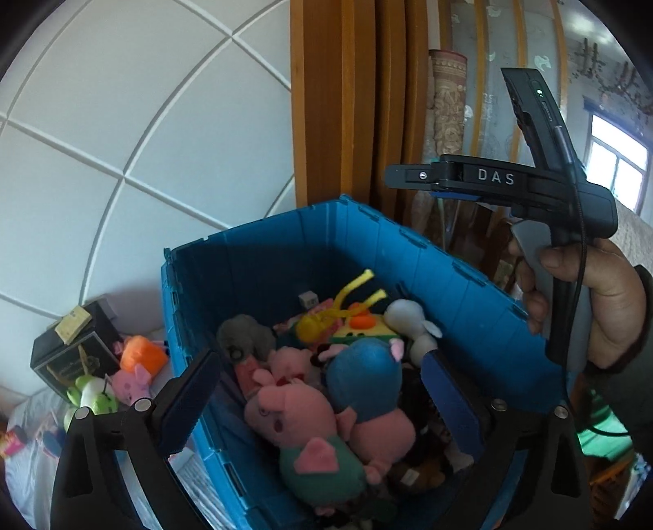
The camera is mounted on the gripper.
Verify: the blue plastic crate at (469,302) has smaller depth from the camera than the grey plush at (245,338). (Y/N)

Y

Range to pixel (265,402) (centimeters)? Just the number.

25.5

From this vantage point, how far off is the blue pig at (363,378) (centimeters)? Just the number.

28.4

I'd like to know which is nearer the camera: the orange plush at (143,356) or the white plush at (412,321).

white plush

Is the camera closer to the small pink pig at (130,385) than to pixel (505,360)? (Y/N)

N

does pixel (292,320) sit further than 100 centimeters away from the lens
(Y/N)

N

